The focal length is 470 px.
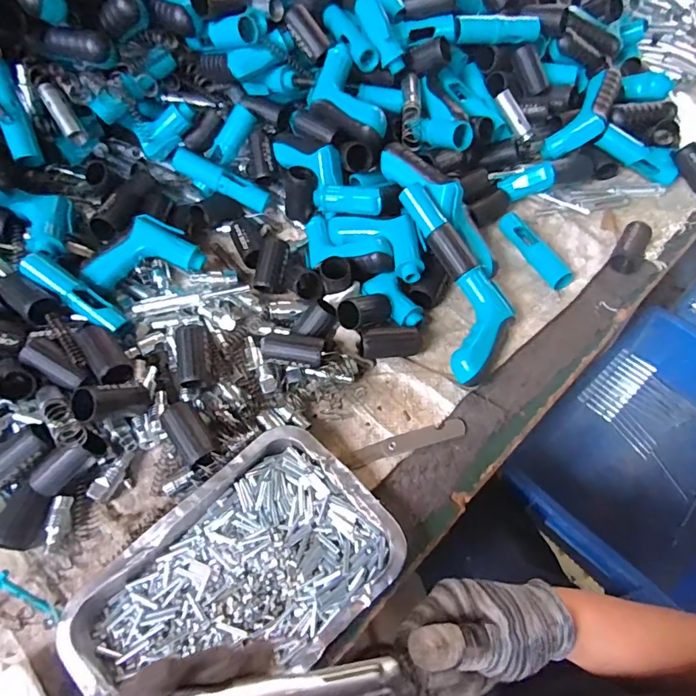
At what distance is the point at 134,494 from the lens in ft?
1.628

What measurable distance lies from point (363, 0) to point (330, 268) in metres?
0.325

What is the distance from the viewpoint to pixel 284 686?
0.766 feet

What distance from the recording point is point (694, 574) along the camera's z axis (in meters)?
0.620

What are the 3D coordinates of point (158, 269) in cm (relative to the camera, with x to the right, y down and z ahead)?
(-23.3, -9.6, 64.3)

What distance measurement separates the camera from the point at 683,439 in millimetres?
732

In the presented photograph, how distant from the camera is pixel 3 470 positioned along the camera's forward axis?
1.554ft

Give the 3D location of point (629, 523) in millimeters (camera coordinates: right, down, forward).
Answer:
(450, 279, 689)

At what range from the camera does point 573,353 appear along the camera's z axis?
52.0cm

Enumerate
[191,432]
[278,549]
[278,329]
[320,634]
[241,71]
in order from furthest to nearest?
[241,71]
[278,329]
[191,432]
[278,549]
[320,634]

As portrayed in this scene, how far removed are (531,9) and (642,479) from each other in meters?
0.728

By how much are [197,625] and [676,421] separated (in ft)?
2.563

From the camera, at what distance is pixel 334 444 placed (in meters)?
0.494

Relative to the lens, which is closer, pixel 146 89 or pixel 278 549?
pixel 278 549

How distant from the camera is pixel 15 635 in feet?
1.436

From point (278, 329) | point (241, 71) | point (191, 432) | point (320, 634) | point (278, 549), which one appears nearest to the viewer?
point (320, 634)

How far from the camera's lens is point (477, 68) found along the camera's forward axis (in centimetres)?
66.6

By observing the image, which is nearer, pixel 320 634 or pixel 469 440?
pixel 320 634

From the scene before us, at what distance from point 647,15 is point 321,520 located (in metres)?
1.032

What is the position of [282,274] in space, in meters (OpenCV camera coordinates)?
(-0.074, -0.087, 0.597)

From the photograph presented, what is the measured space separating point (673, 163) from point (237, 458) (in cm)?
69.0

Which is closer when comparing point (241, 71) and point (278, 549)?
point (278, 549)

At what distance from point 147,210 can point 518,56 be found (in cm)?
53.5
